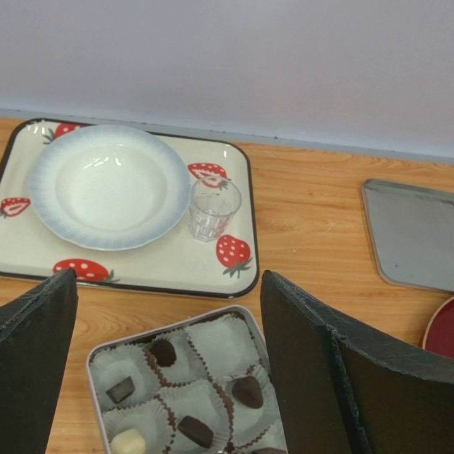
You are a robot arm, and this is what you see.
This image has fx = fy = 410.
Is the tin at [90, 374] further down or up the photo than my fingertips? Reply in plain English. In the photo, the tin at [90, 374] appears further down.
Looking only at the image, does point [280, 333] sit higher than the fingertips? No.
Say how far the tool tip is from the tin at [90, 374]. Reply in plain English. 28.8 cm from the fingertips.
